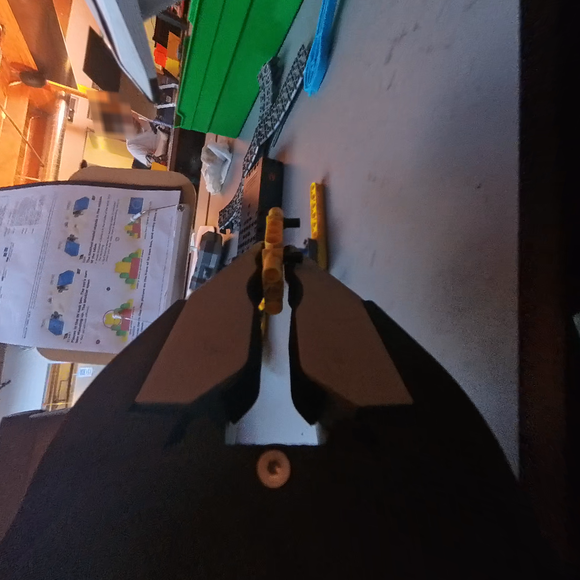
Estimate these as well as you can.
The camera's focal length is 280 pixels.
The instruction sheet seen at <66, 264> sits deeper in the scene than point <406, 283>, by 31.5 cm.
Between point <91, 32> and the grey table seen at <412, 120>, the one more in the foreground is the grey table seen at <412, 120>.
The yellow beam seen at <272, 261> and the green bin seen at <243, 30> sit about 34.9 cm from each other.
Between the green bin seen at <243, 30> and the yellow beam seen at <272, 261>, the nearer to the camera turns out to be the yellow beam.
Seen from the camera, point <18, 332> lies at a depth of 45.0 cm.
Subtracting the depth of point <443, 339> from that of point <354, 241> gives 5.5 cm.
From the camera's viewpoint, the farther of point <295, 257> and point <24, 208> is point <24, 208>.
